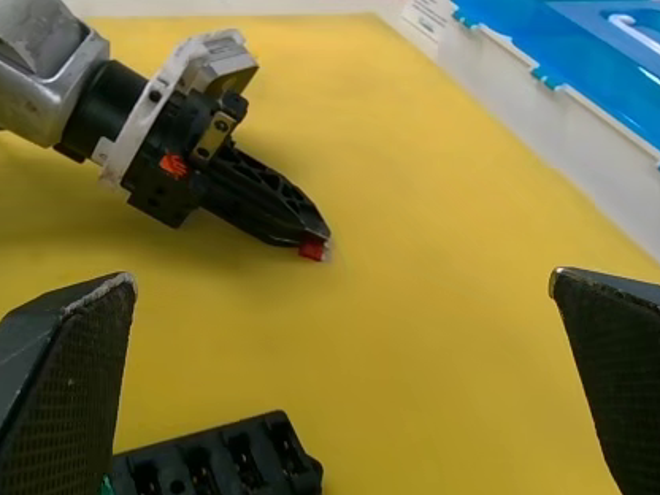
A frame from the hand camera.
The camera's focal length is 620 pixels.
the camera and the spot at pixel (238, 70) more than 5.5 inches apart?
A) No
B) Yes

B)

In this photo, does the spot at pixel (560, 248) lie less than 30 inches from the point the shot was taken from?
A) Yes
B) No

A)

Depth estimate for the spot at pixel (214, 241), please.
A) 27 inches
B) 13 inches

B)

Which lies at the greater depth: the spot at pixel (181, 479) or the spot at pixel (26, 318)?
A) the spot at pixel (181, 479)
B) the spot at pixel (26, 318)

A)

